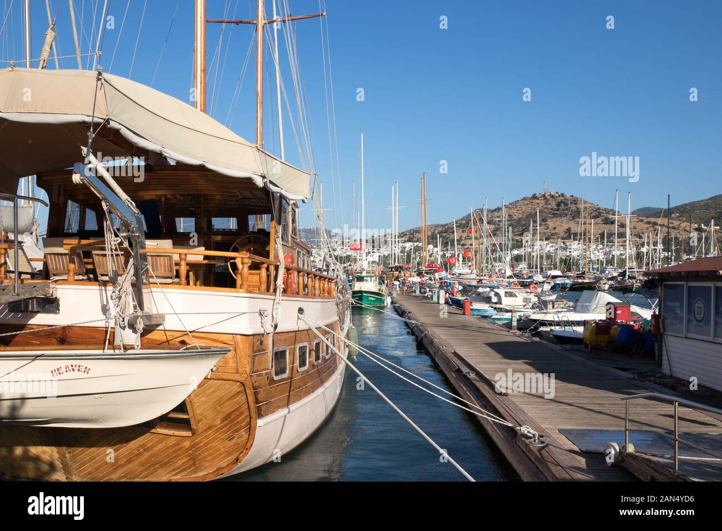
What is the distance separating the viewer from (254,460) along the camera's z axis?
8.66m

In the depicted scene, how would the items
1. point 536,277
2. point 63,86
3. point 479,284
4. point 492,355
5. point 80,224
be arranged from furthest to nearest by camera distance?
1. point 536,277
2. point 479,284
3. point 492,355
4. point 80,224
5. point 63,86

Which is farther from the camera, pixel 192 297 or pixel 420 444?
pixel 420 444

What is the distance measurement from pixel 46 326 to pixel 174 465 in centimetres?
265

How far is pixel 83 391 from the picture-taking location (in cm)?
653

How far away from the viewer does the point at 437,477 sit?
34.7 ft

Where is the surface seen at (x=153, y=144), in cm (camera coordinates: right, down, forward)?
(-264, -154, 704)

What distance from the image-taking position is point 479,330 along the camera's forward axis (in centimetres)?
2873

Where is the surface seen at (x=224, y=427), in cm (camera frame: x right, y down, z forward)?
(-196, 233, 799)

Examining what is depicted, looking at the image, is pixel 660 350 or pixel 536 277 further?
pixel 536 277

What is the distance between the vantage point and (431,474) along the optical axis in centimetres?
1070

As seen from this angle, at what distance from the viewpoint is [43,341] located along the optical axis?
7672 millimetres

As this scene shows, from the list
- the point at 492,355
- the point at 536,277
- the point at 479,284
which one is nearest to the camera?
the point at 492,355

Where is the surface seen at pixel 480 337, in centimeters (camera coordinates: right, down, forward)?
(544, 329, 2522)

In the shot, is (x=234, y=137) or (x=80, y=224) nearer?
(x=234, y=137)

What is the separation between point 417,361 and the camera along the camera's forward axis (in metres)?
24.0

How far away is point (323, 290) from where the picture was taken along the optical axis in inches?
523

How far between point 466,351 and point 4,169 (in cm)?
1625

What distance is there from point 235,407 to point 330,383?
5.53 meters

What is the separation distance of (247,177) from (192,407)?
3361 millimetres

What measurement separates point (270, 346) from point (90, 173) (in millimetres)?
3614

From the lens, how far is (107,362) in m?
6.43
